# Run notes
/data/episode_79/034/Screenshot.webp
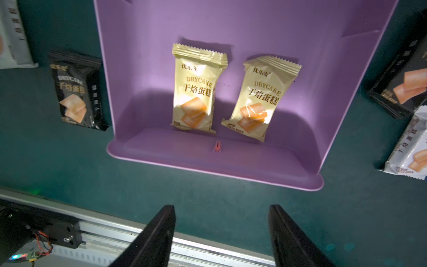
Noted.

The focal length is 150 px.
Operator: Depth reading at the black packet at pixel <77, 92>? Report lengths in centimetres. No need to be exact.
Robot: 17
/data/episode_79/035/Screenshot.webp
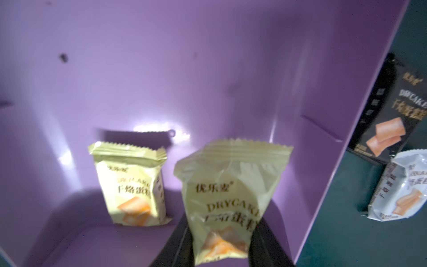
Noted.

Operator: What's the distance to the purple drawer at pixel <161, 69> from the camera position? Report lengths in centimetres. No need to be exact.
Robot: 11
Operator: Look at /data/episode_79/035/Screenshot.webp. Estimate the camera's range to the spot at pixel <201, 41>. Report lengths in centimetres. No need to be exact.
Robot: 11
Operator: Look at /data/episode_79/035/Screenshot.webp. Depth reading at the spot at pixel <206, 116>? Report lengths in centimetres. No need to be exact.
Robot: 13
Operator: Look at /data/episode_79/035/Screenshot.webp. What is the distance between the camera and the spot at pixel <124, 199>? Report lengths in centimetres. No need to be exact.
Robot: 13
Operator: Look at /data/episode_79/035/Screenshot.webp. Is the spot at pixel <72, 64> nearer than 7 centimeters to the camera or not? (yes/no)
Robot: no
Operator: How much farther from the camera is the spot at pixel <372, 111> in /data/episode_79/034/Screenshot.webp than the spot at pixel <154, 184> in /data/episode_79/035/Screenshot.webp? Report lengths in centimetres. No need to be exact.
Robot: 4
